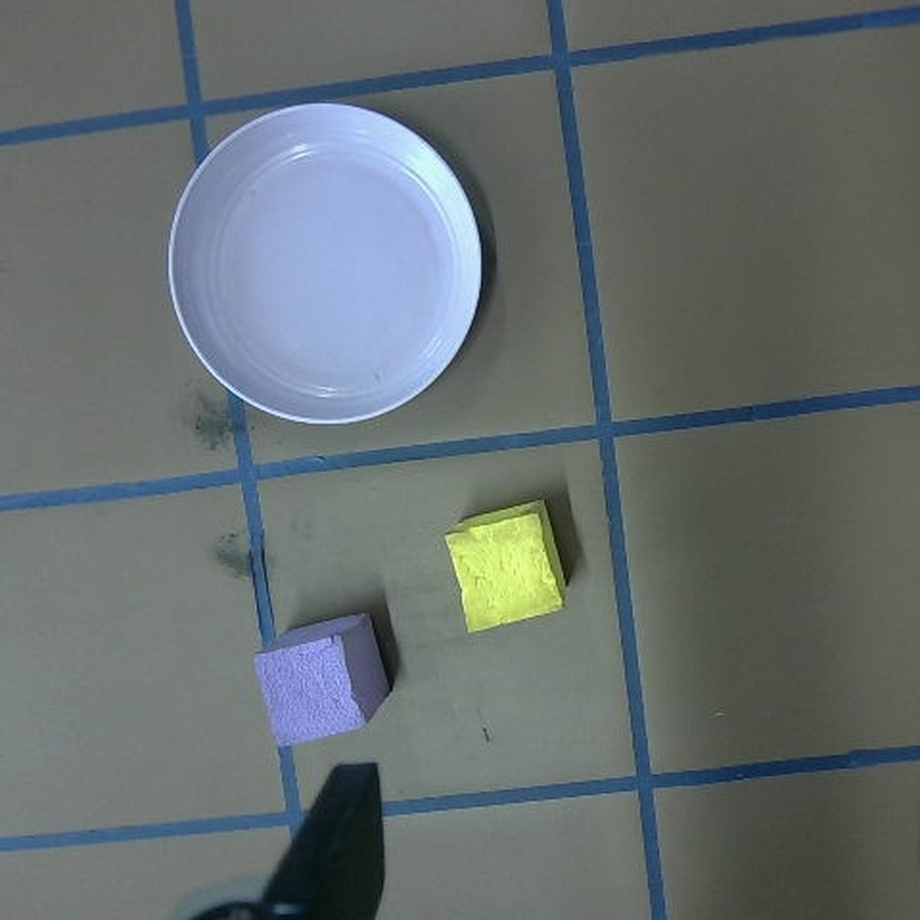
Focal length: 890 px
> check: width of the lavender plate < 90mm?
No.
